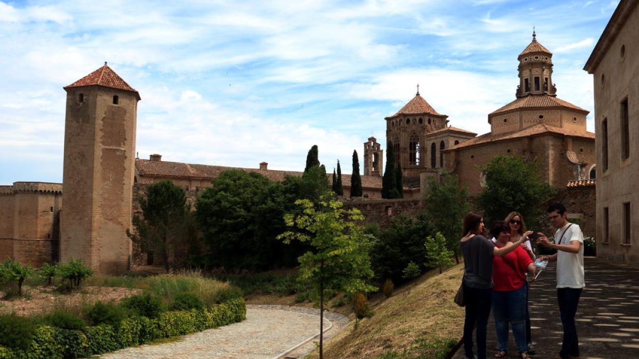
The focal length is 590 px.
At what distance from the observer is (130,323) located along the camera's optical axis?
1816 centimetres

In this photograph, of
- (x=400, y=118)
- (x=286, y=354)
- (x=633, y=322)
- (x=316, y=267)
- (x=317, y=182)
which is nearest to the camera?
(x=633, y=322)

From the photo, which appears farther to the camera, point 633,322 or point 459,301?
point 633,322

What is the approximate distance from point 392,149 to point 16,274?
54739mm

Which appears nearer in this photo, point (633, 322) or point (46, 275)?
point (633, 322)

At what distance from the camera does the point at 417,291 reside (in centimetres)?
1847

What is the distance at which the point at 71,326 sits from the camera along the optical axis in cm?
1600

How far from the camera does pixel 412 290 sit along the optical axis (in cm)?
2056

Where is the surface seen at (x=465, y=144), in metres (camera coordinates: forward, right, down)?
(43.16, 10.68, -2.53)

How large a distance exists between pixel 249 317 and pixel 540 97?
1125 inches

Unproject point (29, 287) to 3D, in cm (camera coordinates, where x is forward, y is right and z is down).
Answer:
(2425, -1192, 444)

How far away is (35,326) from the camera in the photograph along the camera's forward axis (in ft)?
49.5

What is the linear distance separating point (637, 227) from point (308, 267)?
28.2ft

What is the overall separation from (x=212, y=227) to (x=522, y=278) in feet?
105

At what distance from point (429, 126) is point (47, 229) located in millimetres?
50968

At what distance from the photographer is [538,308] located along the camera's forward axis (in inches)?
365

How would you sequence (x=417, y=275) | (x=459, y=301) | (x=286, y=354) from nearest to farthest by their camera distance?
1. (x=459, y=301)
2. (x=286, y=354)
3. (x=417, y=275)

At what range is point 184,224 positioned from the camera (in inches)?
1503

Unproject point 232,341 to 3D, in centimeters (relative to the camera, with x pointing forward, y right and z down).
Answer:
(1942, -286, 532)

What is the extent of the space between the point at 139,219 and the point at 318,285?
83.5 ft

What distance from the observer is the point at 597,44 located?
737 inches

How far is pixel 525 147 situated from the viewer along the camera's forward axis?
126 ft
